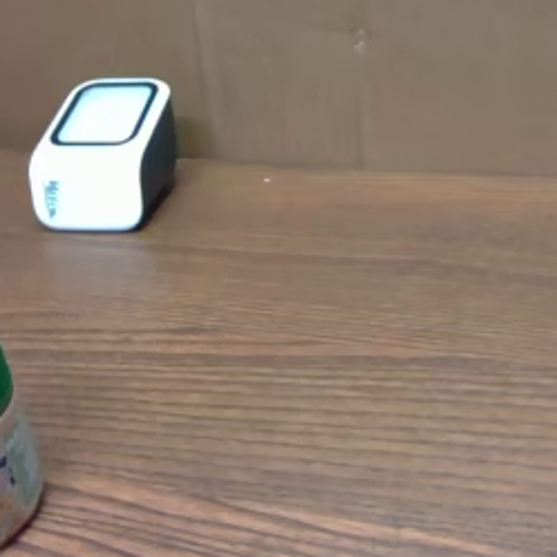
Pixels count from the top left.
Q: Should the white barcode scanner be slid right or left to be centred horizontally, assuming the camera doesn't move? Answer in JSON.
A: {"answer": "right"}
Q: Is the white barcode scanner thinner than 20 cm across? Answer in JSON.
A: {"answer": true}
